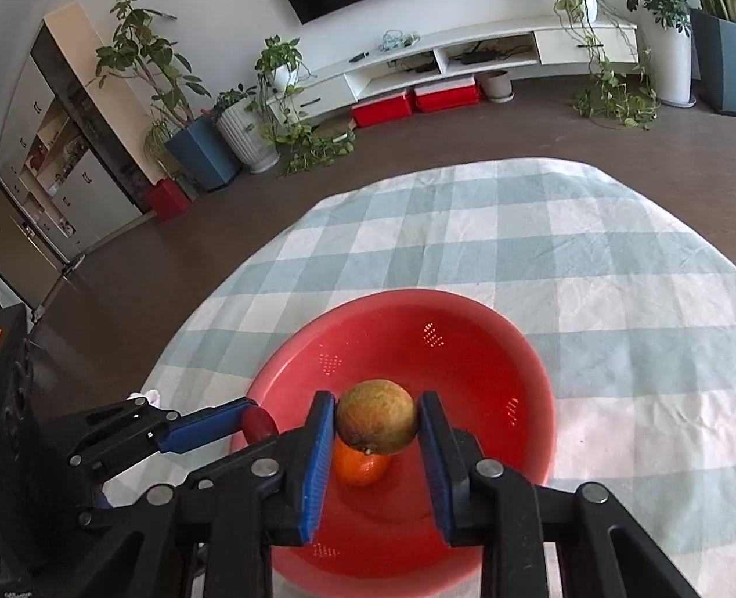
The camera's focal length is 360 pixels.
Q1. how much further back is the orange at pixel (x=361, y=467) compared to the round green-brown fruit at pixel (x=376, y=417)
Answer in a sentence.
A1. With the round green-brown fruit at pixel (x=376, y=417) set to zero depth, the orange at pixel (x=361, y=467) sits at 8.9 cm.

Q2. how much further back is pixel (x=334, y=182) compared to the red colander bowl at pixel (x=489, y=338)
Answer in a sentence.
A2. With the red colander bowl at pixel (x=489, y=338) set to zero depth, pixel (x=334, y=182) sits at 146.0 cm.

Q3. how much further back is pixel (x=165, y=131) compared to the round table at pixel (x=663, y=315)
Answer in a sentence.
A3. With the round table at pixel (x=663, y=315) set to zero depth, pixel (x=165, y=131) sits at 196.8 cm.

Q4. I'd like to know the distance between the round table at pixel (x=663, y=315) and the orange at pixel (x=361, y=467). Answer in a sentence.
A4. The distance from the round table at pixel (x=663, y=315) to the orange at pixel (x=361, y=467) is 24.2 cm.

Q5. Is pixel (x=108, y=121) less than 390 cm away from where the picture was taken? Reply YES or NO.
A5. YES

